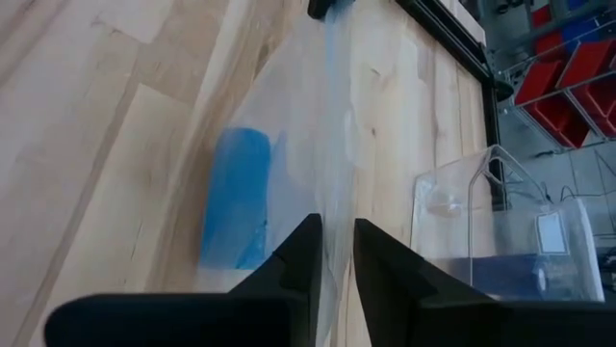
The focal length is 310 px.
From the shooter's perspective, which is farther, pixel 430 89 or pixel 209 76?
pixel 430 89

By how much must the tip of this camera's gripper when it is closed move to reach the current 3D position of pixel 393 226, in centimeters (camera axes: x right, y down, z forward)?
(9.2, 4.4, 27.8)

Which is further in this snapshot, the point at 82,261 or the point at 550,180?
the point at 550,180

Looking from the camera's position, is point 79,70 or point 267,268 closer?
point 267,268

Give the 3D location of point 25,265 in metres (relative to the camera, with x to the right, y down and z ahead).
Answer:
(-0.167, 0.053, 0.181)

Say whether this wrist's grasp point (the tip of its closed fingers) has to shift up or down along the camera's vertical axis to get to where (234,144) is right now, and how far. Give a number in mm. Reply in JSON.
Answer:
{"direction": "up", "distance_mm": 45}

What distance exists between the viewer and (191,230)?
242mm

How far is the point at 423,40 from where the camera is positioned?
21.58 inches

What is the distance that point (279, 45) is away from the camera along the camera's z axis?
34.2cm

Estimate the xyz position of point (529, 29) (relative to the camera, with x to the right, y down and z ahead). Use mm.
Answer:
(2056, -1367, 2895)

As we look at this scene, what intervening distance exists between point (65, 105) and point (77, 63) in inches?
1.34

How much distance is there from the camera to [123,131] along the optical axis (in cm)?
22.8

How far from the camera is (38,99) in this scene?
0.663ft

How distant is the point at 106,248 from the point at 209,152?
103mm

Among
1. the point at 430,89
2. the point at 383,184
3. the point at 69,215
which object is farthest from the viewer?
the point at 430,89

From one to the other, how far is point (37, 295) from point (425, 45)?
59.8cm

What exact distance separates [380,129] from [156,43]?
0.277 meters

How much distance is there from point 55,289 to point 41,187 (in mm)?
63

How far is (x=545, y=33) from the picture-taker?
275.9 cm

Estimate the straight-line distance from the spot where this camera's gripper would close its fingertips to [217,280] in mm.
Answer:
172

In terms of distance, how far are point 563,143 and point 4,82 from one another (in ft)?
12.784

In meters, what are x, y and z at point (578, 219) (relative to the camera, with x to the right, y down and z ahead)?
(0.319, 0.052, 0.368)

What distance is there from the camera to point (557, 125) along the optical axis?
282.5 cm

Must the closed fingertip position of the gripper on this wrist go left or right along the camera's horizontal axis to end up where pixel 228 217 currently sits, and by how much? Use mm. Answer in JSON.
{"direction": "left", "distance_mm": 77}

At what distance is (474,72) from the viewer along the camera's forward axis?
0.646 metres

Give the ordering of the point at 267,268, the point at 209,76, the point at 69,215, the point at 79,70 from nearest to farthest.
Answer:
the point at 267,268
the point at 69,215
the point at 79,70
the point at 209,76

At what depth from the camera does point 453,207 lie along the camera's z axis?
0.404 metres
